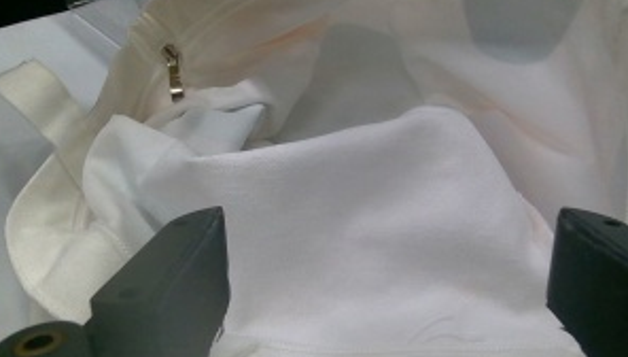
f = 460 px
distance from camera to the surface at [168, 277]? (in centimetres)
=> Estimated at 6.9 centimetres.
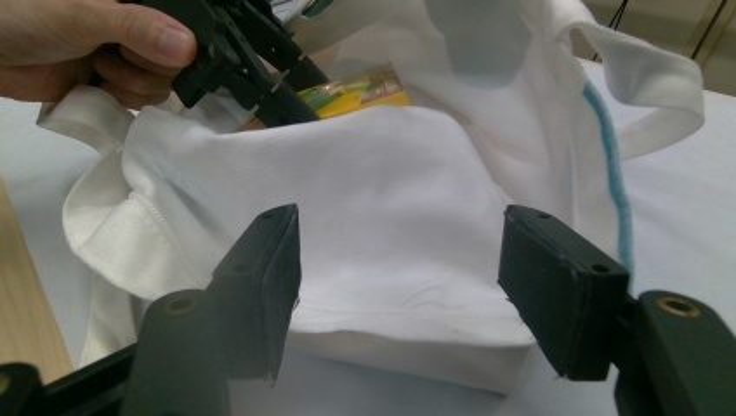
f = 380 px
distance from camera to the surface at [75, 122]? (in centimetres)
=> Estimated at 20.6 centimetres.
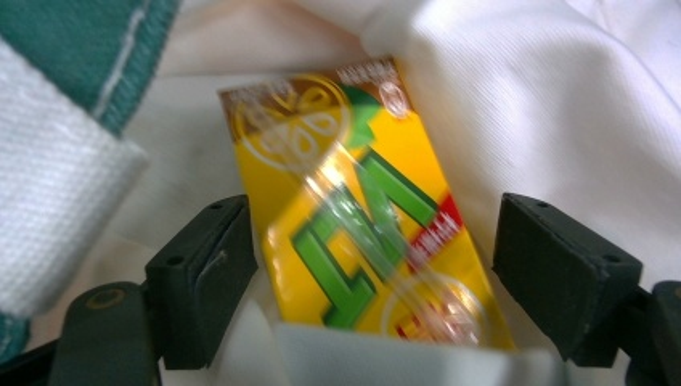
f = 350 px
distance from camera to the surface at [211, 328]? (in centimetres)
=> Estimated at 7.1 centimetres.
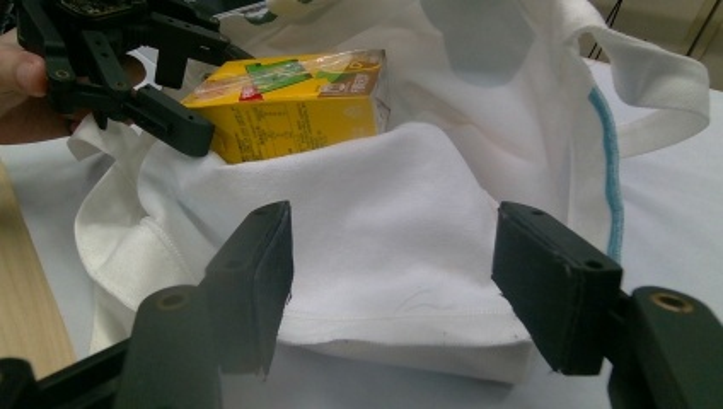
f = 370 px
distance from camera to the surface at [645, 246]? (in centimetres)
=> Estimated at 22.0 centimetres.
